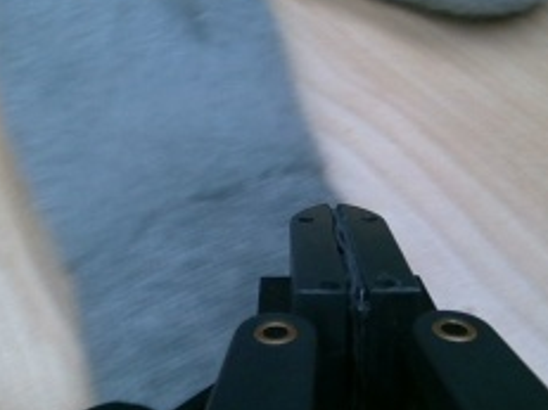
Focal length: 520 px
**Question:** For this image, is the cuff located at [143, 235] less than 8 centimetres away from the camera?
**Answer:** no

**Question:** how far is the surface at [141, 27] from the surface at [366, 62] in real life
(Unit: centimetres)
**Answer:** 8.8 centimetres

**Question:** How much distance lies between the cuff located at [143, 235] and the surface at [461, 34], point to point in centimetres?
**Answer:** 14.9 centimetres

**Question:** camera to the surface at [404, 157] distance pls
(Unit: centimetres)
**Answer:** 18.3 centimetres

**Question:** At what distance from the camera does the surface at [10, 223] appear in centimetres?
**Answer:** 17.4 centimetres

**Question:** Could you estimate how far the surface at [418, 74] is from the camera in centimetres?
**Answer:** 20.0 centimetres

